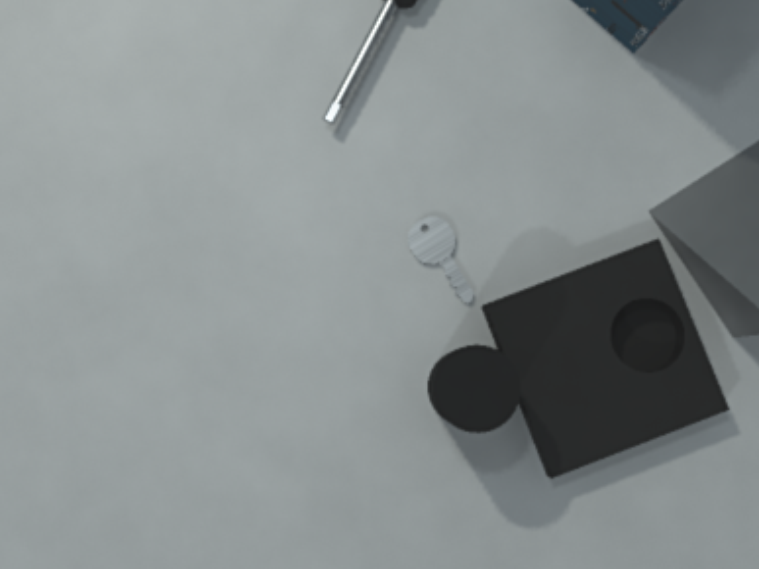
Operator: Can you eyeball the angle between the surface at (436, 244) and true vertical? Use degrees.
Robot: ~90°
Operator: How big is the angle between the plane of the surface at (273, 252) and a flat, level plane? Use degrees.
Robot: ~0°
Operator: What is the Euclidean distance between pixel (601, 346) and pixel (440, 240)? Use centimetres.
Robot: ~9.5 cm
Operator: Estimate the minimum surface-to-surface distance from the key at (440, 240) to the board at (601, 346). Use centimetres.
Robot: ~0.6 cm
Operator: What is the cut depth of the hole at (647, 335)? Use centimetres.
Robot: ~1.8 cm
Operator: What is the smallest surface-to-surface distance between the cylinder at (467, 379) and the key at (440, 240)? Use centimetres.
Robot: ~2.2 cm
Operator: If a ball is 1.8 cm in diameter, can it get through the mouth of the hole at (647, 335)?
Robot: Yes
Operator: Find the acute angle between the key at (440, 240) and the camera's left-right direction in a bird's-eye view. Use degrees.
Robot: ~59°
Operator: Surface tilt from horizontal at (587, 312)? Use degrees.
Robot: ~0°
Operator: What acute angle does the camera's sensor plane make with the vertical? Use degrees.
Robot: ~86°
